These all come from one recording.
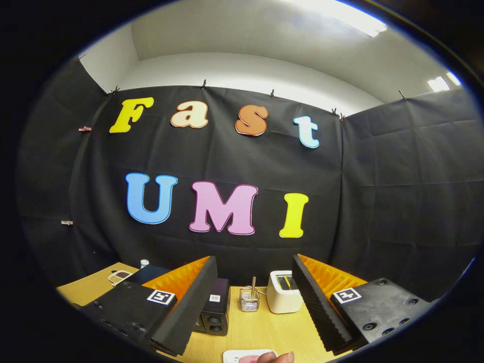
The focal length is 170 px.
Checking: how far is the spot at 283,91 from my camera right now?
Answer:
Approx. 110.4 cm.
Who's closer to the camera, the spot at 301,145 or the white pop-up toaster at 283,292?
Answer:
The white pop-up toaster at 283,292.
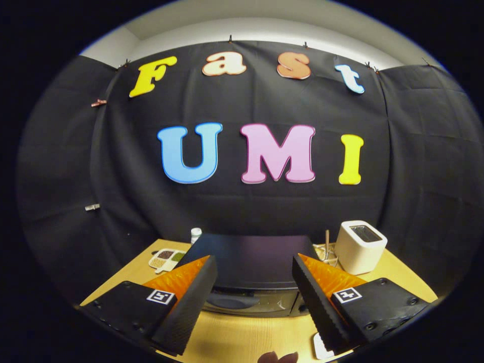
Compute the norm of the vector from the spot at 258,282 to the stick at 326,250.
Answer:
Approx. 43.2 cm.
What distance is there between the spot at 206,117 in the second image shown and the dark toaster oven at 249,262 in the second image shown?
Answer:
Approx. 74.4 cm.
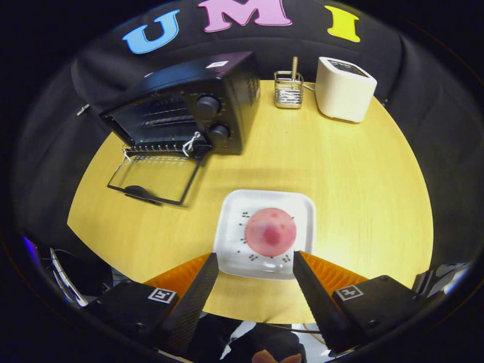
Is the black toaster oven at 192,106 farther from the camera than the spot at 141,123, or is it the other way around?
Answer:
The spot at 141,123.
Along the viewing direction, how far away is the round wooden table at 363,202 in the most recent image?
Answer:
Approx. 24.2 cm.
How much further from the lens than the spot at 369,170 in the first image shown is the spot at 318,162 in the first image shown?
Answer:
Approx. 21.0 cm.
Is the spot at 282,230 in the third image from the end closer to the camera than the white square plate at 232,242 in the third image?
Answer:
No.
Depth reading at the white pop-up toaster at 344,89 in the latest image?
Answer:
Approx. 26.5 cm.
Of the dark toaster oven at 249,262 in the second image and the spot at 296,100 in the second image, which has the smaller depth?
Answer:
The dark toaster oven at 249,262 in the second image.
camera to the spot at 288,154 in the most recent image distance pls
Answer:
Approx. 32.6 cm.
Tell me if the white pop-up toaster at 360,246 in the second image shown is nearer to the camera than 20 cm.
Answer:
No.
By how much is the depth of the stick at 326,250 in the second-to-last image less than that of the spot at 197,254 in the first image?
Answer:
26.9 cm.
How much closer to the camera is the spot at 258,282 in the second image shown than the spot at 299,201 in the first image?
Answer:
66.9 cm.
